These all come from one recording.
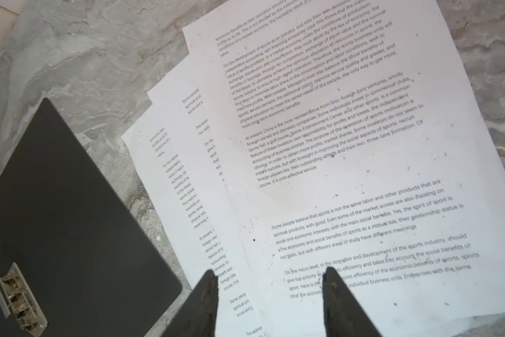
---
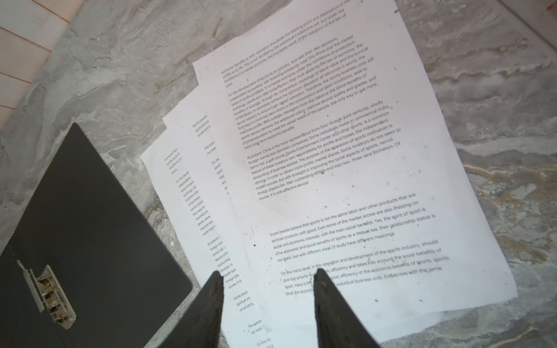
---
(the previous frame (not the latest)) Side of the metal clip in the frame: left.
